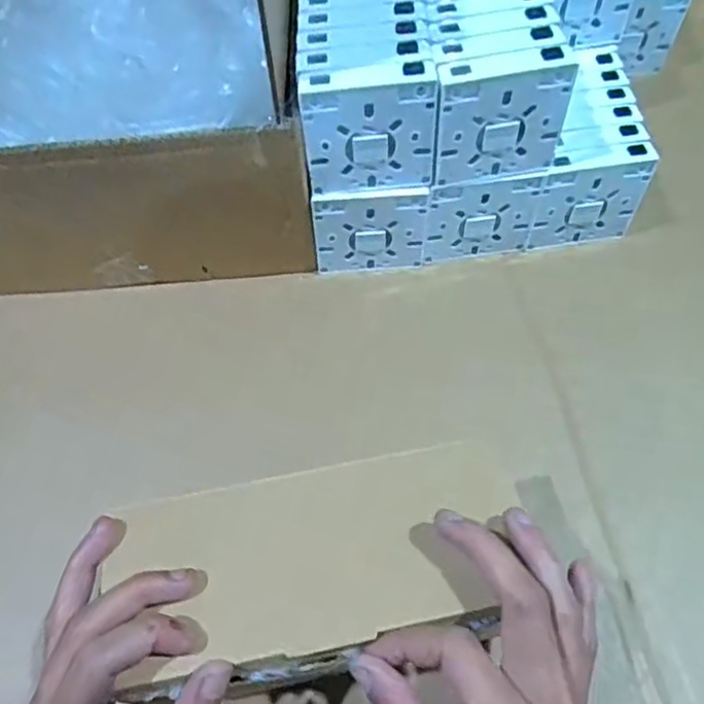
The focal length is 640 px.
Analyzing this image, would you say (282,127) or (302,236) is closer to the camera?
(282,127)

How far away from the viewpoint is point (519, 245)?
535 millimetres

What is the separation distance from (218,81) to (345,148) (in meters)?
0.14

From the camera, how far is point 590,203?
50.2 cm

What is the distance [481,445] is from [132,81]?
1.243ft

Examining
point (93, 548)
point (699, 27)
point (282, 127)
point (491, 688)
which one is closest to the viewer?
point (491, 688)

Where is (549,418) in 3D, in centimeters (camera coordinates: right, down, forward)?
(14.2, 4.8, 46.0)

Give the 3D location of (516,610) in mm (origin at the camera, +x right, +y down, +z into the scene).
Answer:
(69, 108, 267)

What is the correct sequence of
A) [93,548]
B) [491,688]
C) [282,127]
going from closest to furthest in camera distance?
[491,688] < [93,548] < [282,127]

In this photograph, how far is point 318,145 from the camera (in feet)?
1.39

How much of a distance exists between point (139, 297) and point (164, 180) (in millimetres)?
114

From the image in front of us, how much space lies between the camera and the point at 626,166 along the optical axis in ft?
1.56

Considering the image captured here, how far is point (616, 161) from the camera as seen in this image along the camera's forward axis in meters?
0.47

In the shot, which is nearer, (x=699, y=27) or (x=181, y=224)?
(x=181, y=224)

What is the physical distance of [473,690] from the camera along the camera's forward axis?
25.3 cm

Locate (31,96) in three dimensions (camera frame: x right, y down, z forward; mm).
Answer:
(-231, -184, 460)

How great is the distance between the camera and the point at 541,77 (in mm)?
397

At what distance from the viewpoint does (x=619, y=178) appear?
48.3 centimetres

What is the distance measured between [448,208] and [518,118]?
8.5 cm

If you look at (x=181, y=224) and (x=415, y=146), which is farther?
(x=181, y=224)

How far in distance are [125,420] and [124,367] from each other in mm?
42

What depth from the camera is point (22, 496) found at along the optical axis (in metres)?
0.46

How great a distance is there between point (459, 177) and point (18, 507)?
392 millimetres
